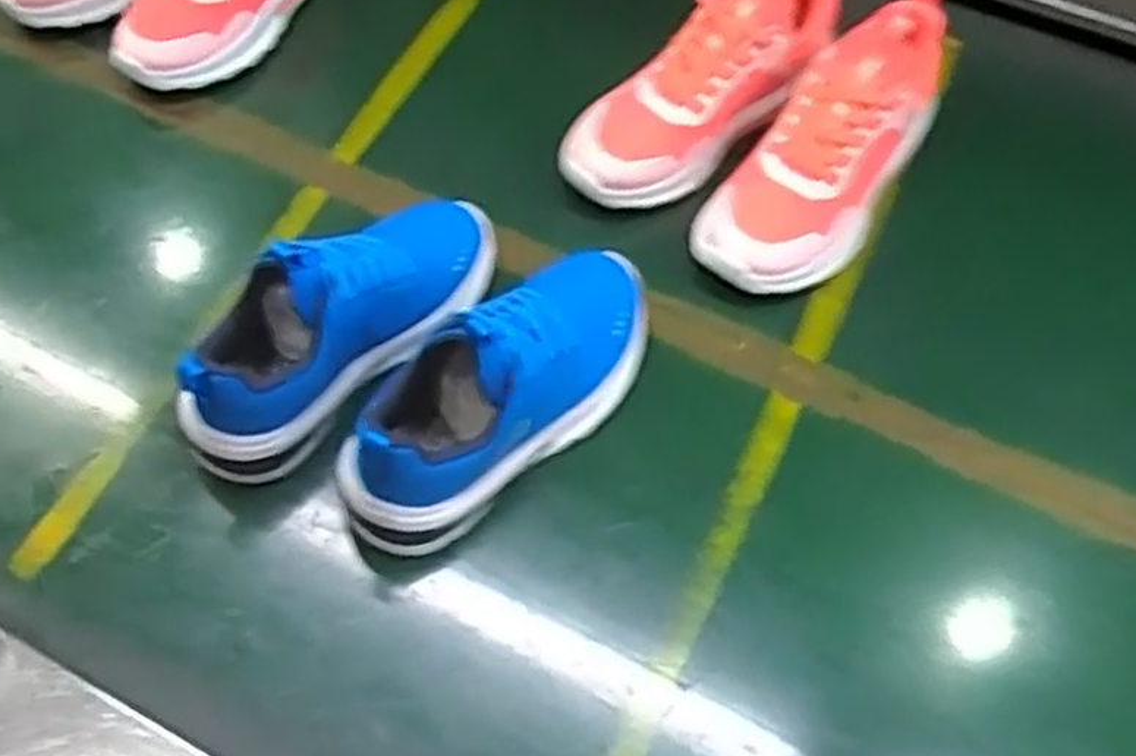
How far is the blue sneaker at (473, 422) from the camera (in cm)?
60.6
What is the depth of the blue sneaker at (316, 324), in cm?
61.8
